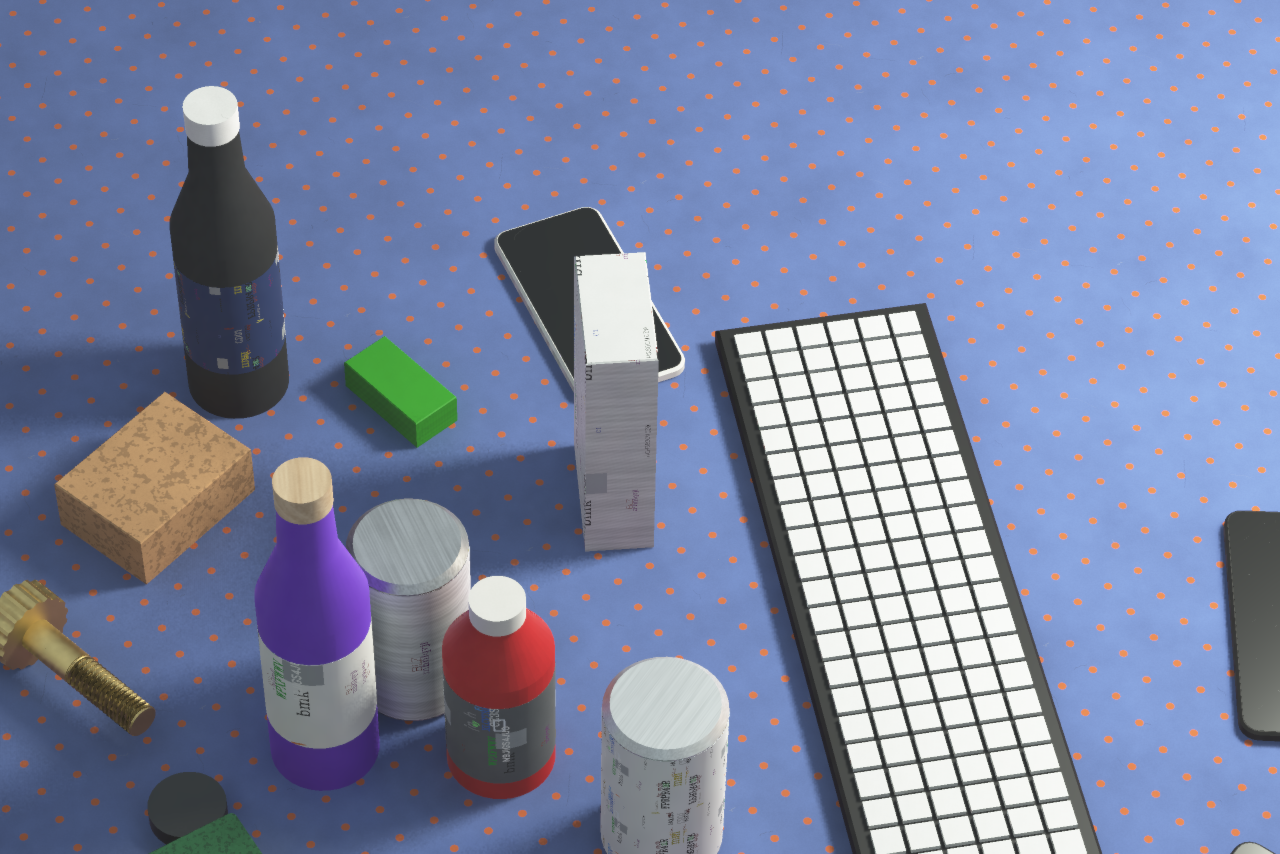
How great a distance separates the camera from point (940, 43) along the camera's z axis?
95.51 inches

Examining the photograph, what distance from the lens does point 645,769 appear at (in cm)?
192.4

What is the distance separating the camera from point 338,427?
87.00 inches

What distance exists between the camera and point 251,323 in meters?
2.15

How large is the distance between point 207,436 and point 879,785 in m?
0.44

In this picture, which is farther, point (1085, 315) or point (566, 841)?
point (1085, 315)

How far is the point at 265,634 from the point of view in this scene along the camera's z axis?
1954mm

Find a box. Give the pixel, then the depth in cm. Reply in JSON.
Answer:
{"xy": [615, 400], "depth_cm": 205.1}

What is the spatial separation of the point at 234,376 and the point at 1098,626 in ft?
1.71

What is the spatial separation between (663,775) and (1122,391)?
0.46m

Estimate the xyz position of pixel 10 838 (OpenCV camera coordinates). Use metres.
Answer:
(-0.340, 0.222, 2.020)

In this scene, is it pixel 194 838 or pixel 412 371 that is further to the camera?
pixel 412 371

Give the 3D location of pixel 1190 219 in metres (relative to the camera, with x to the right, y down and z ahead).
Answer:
(0.342, -0.129, 2.328)

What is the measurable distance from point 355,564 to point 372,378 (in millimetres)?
276

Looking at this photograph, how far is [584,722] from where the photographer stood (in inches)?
81.68

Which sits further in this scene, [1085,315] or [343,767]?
[1085,315]

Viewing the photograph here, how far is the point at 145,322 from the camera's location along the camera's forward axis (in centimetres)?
226.1

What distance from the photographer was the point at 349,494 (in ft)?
7.14
